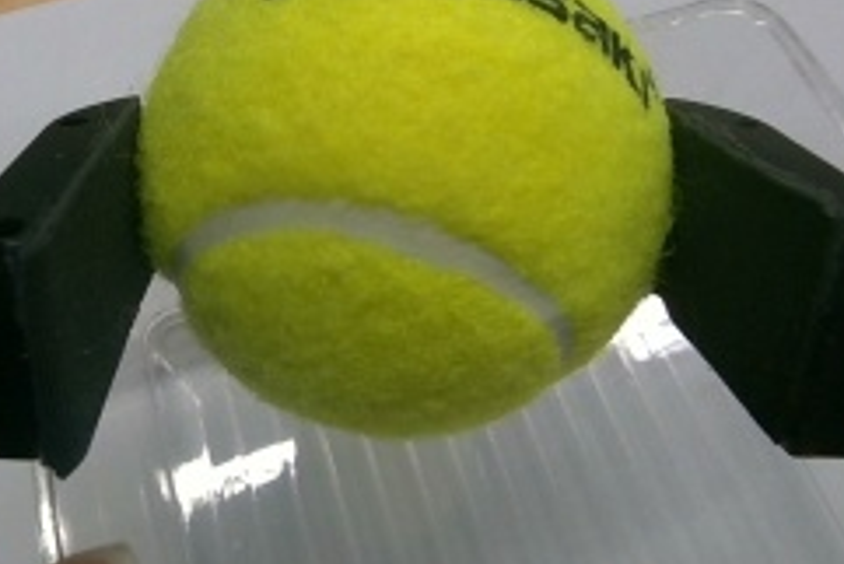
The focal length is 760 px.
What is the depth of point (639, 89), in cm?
9.4
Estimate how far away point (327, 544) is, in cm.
18.1
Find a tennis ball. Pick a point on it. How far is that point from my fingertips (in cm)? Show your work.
Where the fingertips would meet: pixel (383, 184), depth ≈ 10.8 cm
Tennis ball: pixel (404, 138), depth ≈ 8.1 cm
Forward = object depth - fingertip depth = 8.1 - 10.8 = -2.7 cm
Right of the fingertips ≈ 0.1 cm
Down from the fingertips ≈ -0.4 cm
Total distance = √(forward² + right² + down²) = √((-2.7)² + 0.1² + (-0.4)²) = 2.7 cm
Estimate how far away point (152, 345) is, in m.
0.21
